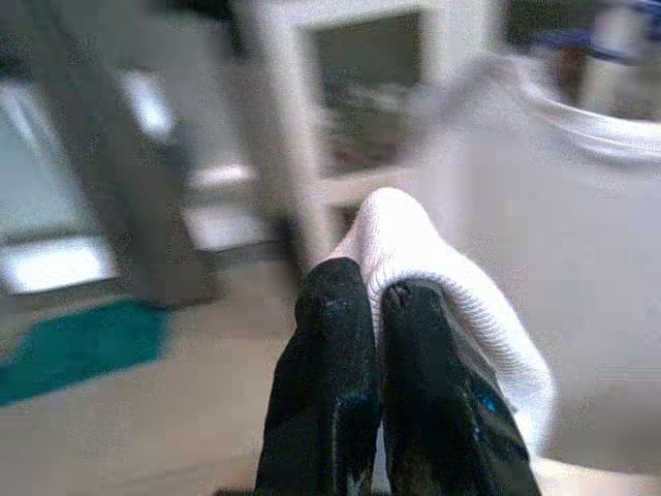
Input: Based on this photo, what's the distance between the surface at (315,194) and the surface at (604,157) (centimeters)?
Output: 59.3 centimeters
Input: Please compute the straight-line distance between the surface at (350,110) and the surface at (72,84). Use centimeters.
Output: 60.8 centimeters
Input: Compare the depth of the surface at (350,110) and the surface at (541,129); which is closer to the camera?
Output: the surface at (541,129)
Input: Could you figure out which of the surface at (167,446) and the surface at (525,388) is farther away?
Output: the surface at (167,446)
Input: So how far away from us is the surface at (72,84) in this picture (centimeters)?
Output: 89.5 centimeters
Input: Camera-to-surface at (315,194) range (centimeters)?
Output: 88.8 centimeters
